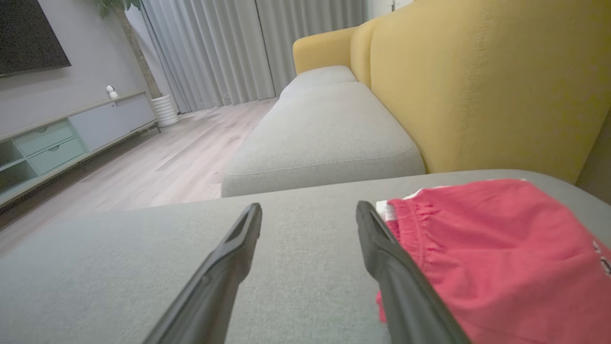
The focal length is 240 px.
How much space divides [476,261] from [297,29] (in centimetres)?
378.7

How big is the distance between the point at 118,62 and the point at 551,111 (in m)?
3.831

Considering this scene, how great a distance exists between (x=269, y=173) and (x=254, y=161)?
0.069 m

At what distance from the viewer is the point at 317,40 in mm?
2465

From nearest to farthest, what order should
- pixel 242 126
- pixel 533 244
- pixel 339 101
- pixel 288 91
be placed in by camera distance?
pixel 533 244, pixel 339 101, pixel 288 91, pixel 242 126

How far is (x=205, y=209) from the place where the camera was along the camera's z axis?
17.21 inches

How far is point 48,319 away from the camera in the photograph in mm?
268

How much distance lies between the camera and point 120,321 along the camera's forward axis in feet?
0.816

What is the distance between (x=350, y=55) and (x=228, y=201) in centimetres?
253.3

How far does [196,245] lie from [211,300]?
306mm

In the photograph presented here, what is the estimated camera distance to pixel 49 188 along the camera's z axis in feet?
6.312

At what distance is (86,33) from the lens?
2.341 metres

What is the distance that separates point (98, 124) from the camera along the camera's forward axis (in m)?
2.095

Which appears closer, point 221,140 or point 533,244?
point 533,244

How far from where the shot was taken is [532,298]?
13.5cm

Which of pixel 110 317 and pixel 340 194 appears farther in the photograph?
pixel 340 194

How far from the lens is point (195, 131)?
8.584 feet

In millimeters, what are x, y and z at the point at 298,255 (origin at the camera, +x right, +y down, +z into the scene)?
(-10, 78, 284)

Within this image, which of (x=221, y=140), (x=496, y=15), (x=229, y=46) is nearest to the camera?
(x=496, y=15)

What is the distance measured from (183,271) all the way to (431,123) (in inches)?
23.48

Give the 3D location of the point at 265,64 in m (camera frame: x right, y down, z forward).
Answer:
(-0.592, -1.863, 3.433)

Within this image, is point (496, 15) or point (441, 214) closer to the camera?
point (441, 214)

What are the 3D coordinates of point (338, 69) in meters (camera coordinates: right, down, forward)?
(0.307, -1.146, 2.197)
